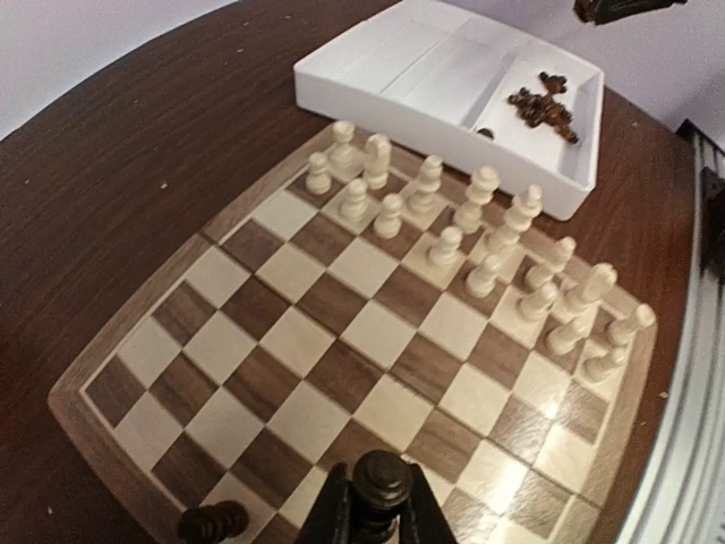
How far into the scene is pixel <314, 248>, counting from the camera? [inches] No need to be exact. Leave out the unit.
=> 9
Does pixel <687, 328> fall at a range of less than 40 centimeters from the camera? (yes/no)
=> Yes
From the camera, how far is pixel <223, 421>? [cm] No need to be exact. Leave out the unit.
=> 17
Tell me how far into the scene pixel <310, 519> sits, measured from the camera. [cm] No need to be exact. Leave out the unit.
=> 7
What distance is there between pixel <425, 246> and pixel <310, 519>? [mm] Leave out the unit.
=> 183
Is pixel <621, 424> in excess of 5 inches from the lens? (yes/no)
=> Yes
